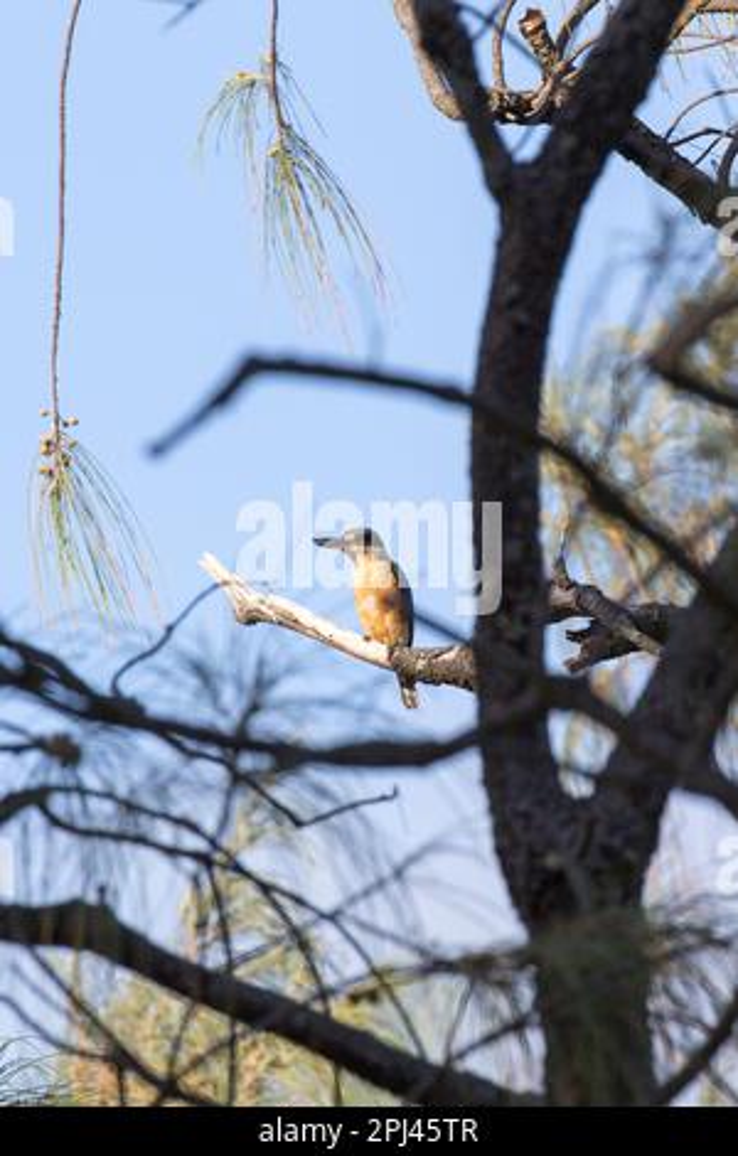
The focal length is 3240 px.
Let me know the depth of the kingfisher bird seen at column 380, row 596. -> Estimated at 325 cm.
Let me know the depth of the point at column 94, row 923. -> Estimated at 172 cm.
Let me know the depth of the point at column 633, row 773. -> Estimated at 171 cm.
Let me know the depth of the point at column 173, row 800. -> Estimated at 174 cm.
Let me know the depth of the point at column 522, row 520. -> Estimated at 174 cm.
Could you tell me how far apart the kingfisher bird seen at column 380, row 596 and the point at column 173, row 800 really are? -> ~151 cm
